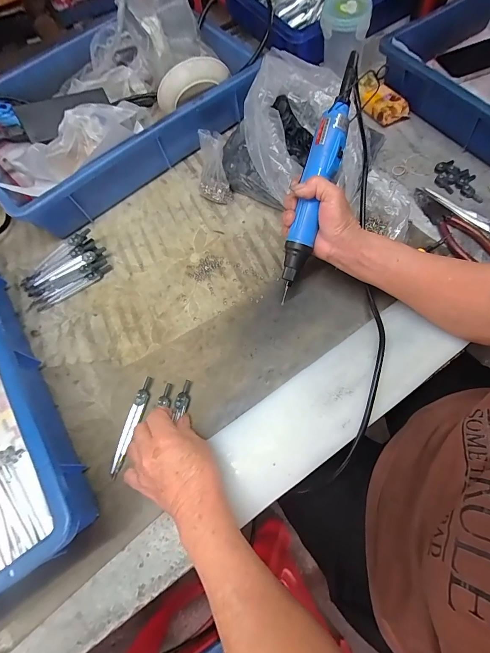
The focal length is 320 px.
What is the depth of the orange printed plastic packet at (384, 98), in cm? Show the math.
Opposite edges: (360, 77), (406, 118)
True size across the view ~ 10.4 cm
Apparent size = sqrt((406 - 360)**2 + (118 - 77)**2) = 62 px
Depth = focal length * true size / apparent size = 320 * 10.4 / 62 = 53.7 cm
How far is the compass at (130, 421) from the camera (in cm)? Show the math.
Opposite edges: (150, 377), (111, 477)
True size across the view ~ 12.6 cm
Apparent size = sqrt((150 - 111)**2 + (477 - 377)**2) = 107 px
Depth = focal length * true size / apparent size = 320 * 12.6 / 107 = 37.7 cm
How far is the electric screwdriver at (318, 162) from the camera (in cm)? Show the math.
Opposite edges: (357, 67), (281, 302)
True size across the view ~ 29.0 cm
Apparent size = sqrt((357 - 281)**2 + (302 - 67)**2) = 247 px
Depth = focal length * true size / apparent size = 320 * 29.0 / 247 = 37.6 cm
